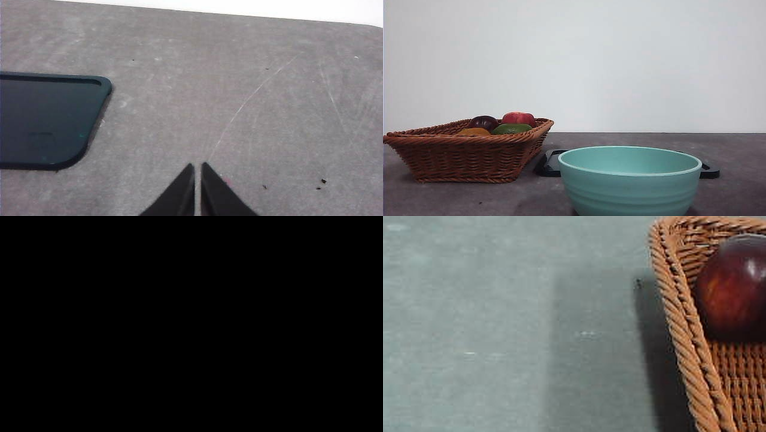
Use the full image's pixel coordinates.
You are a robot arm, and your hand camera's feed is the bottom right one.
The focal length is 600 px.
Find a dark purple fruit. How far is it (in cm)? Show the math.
Pixel: (752, 285)
Opposite edges: (748, 234), (748, 341)
Size in pixels = 341 − 234 = 107 px
Physical size ≈ 6.5 cm
Depth = focal length × physical size ÷ size in pixels = 600 × 6.5 ÷ 107 = 36.4 cm
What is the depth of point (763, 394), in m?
0.338
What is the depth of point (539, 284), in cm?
45.4
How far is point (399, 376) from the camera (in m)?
0.345
